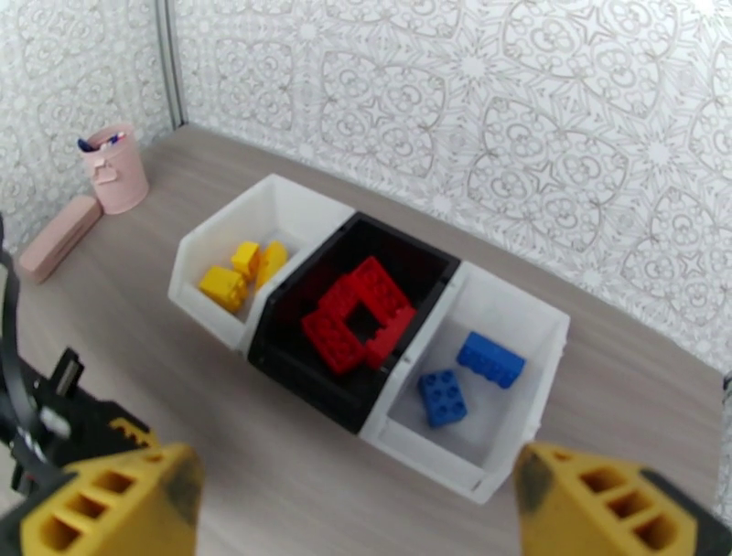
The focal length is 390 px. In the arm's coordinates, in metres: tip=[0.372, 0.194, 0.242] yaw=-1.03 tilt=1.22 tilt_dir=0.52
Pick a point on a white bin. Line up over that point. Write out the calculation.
White bin: pixel (430, 458)
Going straight down, the gripper lands at: (352, 534)
Gap right in the image ≈ 0.059 m
Gap up in the image ≈ 0.058 m
Image right, in the arm's axes = (cos(yaw), sin(yaw)) = (cos(-1.03), sin(-1.03)) = (0.515, -0.857)
Image up, in the arm's axes = (-sin(yaw), cos(yaw)) = (0.857, 0.515)
Move = gap right * image right + gap up * image up = 0.059 * (0.515, -0.857) + 0.058 * (0.857, 0.515) = (0.080, -0.021) m
Target = tip + move = (0.372, 0.194) + (0.080, -0.021) = (0.452, 0.173) m
Length of the move = sqrt(0.080^2 + (-0.021)^2) = 0.083 m
Lined up before moving (within 0.02 m)? 0.083 >= 0.02, so no
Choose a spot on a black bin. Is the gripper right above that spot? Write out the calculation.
Black bin: pixel (302, 376)
Going straight down, the gripper lands at: (352, 534)
Gap right in the image ≈ -0.044 m
Gap up in the image ≈ 0.128 m
Image right, in the arm's axes = (cos(yaw), sin(yaw)) = (cos(-1.03), sin(-1.03)) = (0.515, -0.857)
Image up, in the arm's axes = (-sin(yaw), cos(yaw)) = (0.857, 0.515)
Move = gap right * image right + gap up * image up = -0.044 * (0.515, -0.857) + 0.128 * (0.857, 0.515) = (0.087, 0.104) m
Target = tip + move = (0.372, 0.194) + (0.087, 0.104) = (0.459, 0.298) m
Length of the move = sqrt(0.087^2 + 0.104^2) = 0.136 m
Lined up (within 0.02 m)? 0.136 >= 0.02, so no
